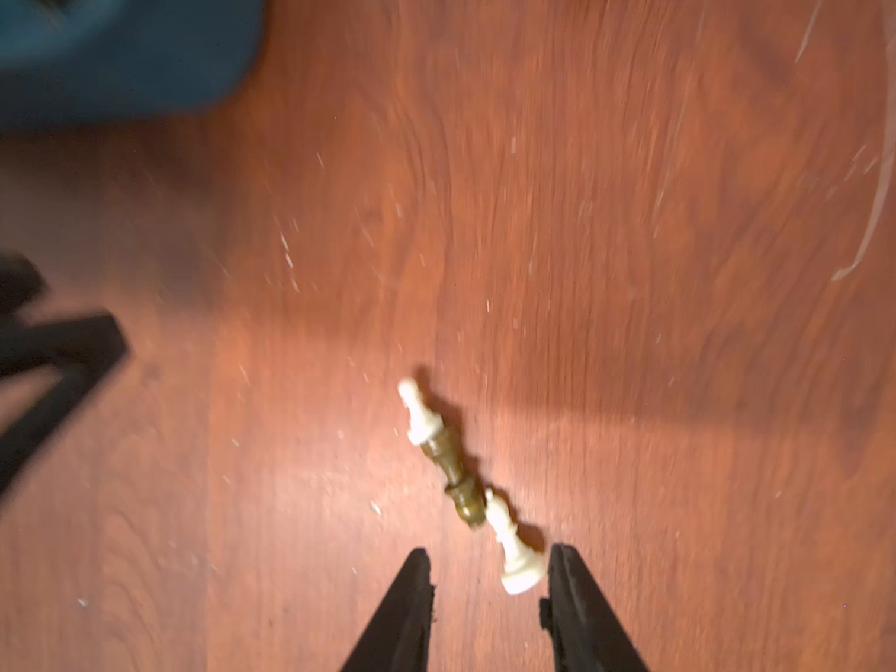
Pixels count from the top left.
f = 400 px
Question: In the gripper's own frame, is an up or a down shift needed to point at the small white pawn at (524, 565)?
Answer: down

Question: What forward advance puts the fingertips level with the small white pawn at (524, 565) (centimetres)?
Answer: 5.3 centimeters

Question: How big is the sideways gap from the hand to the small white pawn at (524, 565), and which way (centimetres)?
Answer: right by 1.1 centimeters

